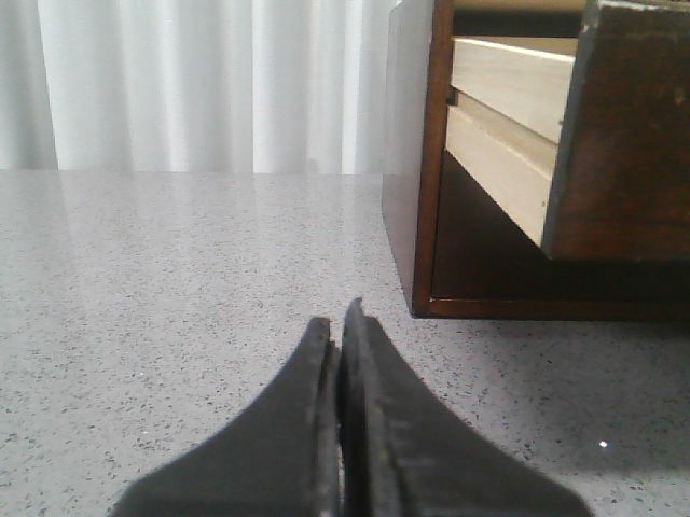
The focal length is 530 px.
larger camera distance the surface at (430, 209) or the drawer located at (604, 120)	The surface at (430, 209).
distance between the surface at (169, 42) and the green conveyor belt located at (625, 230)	Not visible.
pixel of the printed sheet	Not found.
